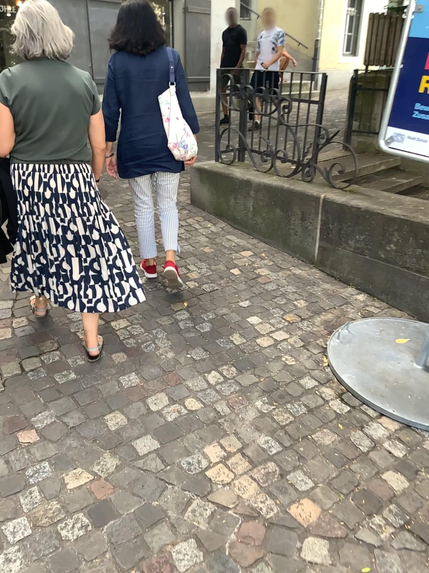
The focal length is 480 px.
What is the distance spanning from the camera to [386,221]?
3023mm

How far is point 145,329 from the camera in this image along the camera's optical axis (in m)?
2.73

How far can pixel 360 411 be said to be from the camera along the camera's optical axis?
2.19 metres

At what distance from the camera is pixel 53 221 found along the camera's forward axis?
7.43 ft

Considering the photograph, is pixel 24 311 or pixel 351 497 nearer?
pixel 351 497

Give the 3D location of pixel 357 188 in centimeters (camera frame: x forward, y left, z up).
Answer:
(326, -99, 63)

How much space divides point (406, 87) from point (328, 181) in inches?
52.8

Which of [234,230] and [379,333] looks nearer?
[379,333]

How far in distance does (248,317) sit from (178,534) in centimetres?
148

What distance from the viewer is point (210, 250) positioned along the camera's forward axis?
12.3 feet

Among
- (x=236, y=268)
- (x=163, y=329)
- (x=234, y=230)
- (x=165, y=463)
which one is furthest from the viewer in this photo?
(x=234, y=230)

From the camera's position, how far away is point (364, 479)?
6.08 feet

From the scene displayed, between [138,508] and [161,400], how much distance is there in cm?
58

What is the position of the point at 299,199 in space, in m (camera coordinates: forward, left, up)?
(3.57, -0.64, 0.61)

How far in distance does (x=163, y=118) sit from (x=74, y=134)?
71 cm

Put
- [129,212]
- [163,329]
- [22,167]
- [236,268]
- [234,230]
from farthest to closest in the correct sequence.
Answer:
[129,212]
[234,230]
[236,268]
[163,329]
[22,167]

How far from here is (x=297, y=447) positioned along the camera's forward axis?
77.9 inches

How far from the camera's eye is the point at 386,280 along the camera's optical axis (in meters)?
3.13

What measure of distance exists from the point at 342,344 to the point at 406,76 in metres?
1.37

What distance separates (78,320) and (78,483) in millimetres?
984

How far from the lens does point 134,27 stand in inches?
103

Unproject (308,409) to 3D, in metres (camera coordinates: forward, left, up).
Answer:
(2.19, -0.44, -0.59)

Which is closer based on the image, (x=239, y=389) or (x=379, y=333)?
(x=239, y=389)
